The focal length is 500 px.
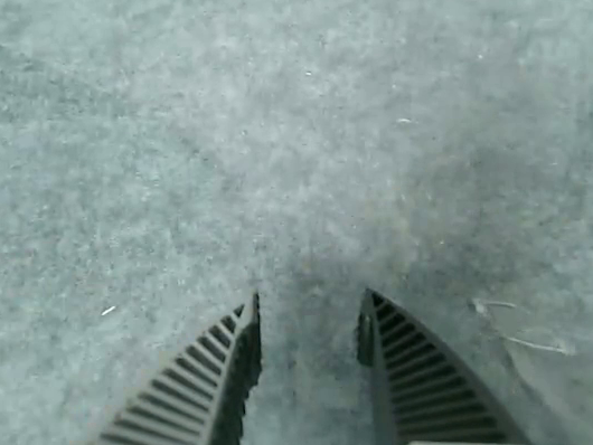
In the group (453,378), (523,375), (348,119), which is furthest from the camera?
(348,119)

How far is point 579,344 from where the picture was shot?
0.139 m

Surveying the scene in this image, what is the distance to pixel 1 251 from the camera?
0.162 m

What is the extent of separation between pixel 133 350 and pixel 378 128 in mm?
102

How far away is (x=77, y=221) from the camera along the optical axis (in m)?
0.163

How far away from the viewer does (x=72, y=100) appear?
6.91 inches

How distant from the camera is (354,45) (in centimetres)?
17.1

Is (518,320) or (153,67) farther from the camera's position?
(153,67)

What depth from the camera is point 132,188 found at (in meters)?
0.164

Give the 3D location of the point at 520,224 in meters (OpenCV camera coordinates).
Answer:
(0.066, 0.001, 0.150)

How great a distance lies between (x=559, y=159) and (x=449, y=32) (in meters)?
0.055

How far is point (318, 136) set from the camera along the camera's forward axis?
0.163 m

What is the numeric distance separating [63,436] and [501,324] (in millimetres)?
129

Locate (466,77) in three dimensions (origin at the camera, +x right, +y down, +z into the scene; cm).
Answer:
(5.5, -4.7, 16.4)

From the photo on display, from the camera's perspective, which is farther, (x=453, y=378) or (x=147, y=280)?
(x=147, y=280)

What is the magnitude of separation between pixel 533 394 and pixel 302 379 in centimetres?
6.3

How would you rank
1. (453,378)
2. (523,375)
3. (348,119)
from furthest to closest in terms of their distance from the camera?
1. (348,119)
2. (523,375)
3. (453,378)

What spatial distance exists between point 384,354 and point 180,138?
10.6 cm

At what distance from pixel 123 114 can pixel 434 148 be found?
0.103 metres

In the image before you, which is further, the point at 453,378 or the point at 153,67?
the point at 153,67

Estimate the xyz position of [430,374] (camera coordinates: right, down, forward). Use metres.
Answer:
(0.023, 0.026, 0.086)

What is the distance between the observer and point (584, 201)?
15.0 cm

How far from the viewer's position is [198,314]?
151mm
